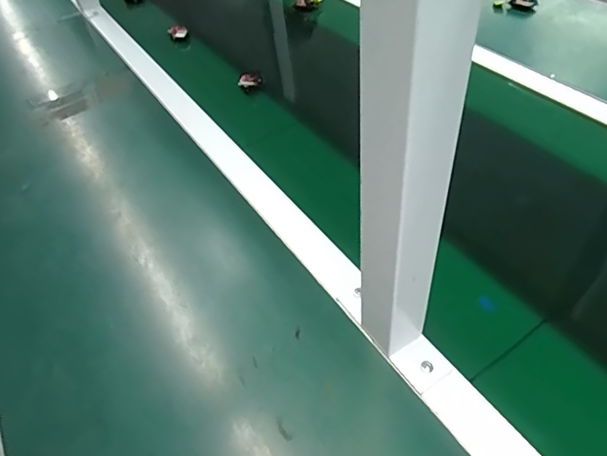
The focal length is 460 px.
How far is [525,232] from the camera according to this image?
755mm

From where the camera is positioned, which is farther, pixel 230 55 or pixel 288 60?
pixel 230 55

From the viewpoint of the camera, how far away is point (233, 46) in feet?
5.37

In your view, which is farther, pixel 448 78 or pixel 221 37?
pixel 221 37

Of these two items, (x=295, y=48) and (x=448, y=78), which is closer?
(x=448, y=78)

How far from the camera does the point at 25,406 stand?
402 mm

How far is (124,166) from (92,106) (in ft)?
0.58

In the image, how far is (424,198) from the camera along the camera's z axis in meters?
0.28

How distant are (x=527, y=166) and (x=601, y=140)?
0.348 feet

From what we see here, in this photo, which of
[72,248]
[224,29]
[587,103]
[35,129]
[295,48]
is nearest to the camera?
[72,248]

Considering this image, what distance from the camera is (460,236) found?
0.81 m

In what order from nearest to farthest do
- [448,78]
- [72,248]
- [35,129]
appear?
[448,78], [72,248], [35,129]

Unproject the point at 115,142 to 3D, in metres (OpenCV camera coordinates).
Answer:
(-0.267, -0.122, 0.672)

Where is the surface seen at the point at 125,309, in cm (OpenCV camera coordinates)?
(-17.3, 7.9, 46.0)

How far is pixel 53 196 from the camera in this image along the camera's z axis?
0.59 m

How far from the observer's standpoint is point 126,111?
0.71m

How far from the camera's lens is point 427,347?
1.322 feet

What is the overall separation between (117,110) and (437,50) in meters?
0.63

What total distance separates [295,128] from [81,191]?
28.7 cm

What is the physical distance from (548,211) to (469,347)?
1.199ft

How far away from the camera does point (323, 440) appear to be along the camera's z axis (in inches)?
14.24

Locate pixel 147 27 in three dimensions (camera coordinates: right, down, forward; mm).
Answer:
(-334, -431, 1014)

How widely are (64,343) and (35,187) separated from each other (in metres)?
0.27
